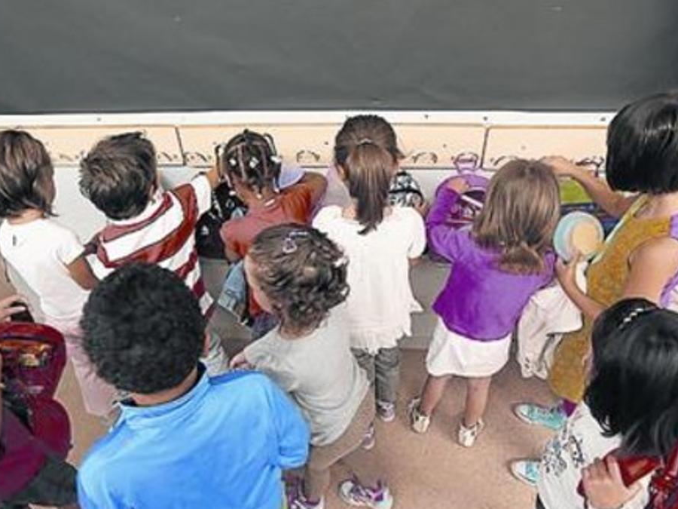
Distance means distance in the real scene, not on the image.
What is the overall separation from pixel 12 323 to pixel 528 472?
1.45 m

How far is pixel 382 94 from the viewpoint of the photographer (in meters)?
1.92

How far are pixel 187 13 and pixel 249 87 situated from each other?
24 centimetres

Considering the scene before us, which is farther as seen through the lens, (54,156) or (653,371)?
(54,156)

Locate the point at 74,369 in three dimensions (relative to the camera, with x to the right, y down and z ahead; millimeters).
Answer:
(-860, 375, 2431)

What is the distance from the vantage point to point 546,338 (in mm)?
1974

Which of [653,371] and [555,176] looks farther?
[555,176]

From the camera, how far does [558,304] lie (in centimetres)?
189

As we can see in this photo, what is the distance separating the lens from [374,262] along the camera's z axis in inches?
68.3

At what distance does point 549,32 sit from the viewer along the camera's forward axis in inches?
69.6

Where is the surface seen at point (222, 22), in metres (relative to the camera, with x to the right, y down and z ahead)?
(-0.29, -0.57, 1.82)

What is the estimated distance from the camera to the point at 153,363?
3.60 feet

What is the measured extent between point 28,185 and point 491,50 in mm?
1147

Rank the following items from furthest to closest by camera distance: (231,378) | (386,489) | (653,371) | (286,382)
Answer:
(386,489) → (286,382) → (231,378) → (653,371)

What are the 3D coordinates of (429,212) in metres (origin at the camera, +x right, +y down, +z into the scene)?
(0.24, -0.11, 1.94)

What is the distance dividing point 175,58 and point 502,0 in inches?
32.7

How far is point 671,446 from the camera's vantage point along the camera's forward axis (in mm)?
1102

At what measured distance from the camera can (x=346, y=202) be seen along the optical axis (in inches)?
75.6

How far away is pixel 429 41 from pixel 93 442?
1573 millimetres

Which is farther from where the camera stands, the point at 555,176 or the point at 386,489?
the point at 386,489

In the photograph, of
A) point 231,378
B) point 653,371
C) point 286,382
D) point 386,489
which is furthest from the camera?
point 386,489

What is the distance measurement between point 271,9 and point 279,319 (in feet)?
2.57

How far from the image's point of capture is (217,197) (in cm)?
199
